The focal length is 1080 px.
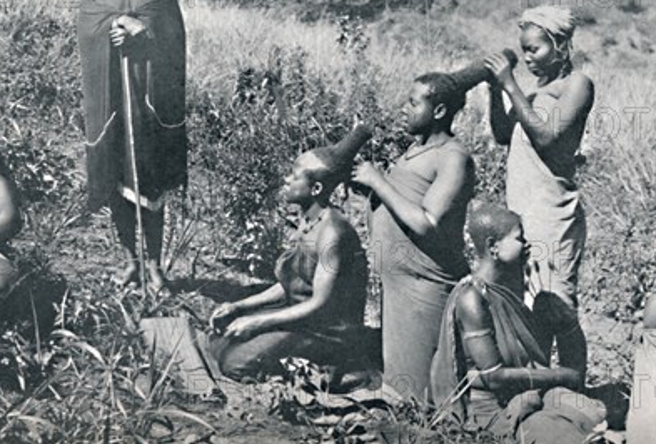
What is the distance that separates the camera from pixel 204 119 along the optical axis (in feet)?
19.6

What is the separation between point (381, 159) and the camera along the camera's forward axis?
5.53m

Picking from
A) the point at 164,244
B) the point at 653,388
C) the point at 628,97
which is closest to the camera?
the point at 653,388

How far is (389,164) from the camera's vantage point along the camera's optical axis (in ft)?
18.0

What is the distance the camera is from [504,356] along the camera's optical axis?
4.42 metres

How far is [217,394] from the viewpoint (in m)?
4.53

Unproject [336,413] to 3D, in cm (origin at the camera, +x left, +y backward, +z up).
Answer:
(-3, -448, -79)

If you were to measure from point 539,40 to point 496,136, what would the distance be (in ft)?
1.57

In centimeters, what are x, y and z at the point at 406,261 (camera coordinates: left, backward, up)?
(-33, -453, -16)

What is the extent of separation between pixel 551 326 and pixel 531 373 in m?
0.32

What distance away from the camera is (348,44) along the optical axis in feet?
20.4

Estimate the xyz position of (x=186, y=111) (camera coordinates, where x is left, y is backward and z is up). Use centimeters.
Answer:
(72, -543, 56)

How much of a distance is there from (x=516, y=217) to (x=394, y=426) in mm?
985

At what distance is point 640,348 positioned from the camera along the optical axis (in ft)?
14.7

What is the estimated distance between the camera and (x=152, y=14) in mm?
4930

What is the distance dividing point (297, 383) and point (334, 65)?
2260 millimetres

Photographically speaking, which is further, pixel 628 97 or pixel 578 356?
pixel 628 97

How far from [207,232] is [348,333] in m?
1.42

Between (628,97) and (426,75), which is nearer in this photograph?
(426,75)

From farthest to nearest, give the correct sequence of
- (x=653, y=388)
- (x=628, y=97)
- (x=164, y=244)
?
(x=628, y=97) → (x=164, y=244) → (x=653, y=388)

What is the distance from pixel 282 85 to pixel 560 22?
1952 mm

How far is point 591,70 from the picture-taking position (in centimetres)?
734

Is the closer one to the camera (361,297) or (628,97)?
(361,297)
